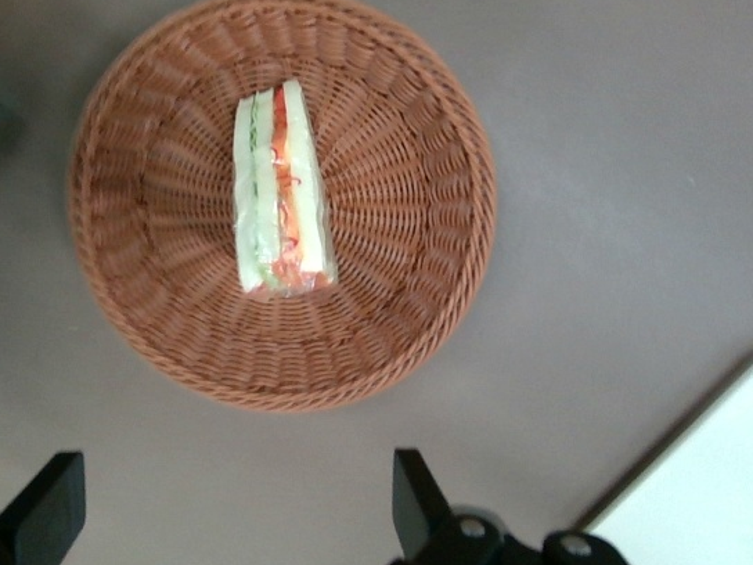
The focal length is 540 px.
(1) For my lab report, what is the width of the basket?
A. 20.4 inches
B. 11.5 inches
Solution: B
(2) What's the camera depth reading for the basket?
A. 9.4 inches
B. 15.8 inches
Solution: B
(3) Measure the straight-line distance from the sandwich at column 280, row 189 to the basket at column 421, row 306.
A. 10.5 inches
B. 5.9 inches
C. 18.7 inches
Solution: B
